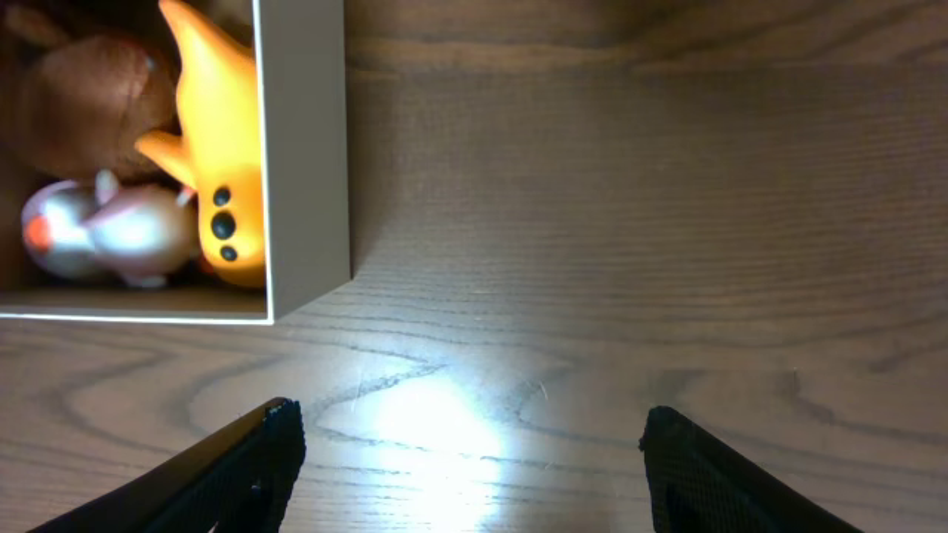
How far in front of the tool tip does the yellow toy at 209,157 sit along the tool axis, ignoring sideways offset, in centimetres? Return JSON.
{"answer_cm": 17.3}
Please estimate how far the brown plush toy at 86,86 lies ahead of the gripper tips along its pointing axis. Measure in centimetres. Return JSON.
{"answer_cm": 17.1}
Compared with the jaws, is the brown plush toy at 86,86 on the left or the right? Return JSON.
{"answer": "left"}
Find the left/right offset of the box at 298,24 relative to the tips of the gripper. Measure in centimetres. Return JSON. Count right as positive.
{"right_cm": -8.3}
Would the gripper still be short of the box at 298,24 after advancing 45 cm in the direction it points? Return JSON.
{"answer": false}
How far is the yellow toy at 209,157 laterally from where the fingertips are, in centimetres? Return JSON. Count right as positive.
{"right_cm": -13.4}
